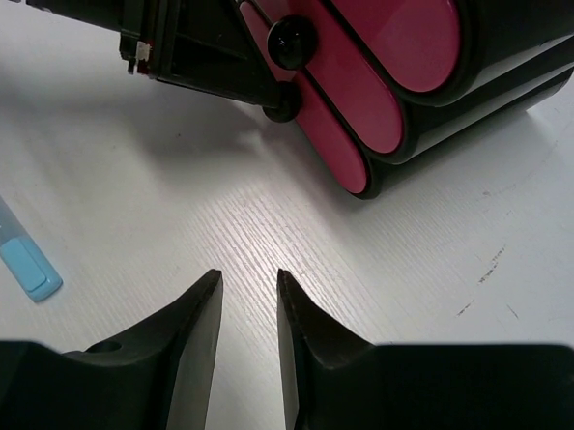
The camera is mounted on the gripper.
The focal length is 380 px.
Q: Give me the fingertip distance to the round black knob located at (294, 38). Answer in m. A rough figure will do. Reply in plain English.
A: It's 0.15 metres.
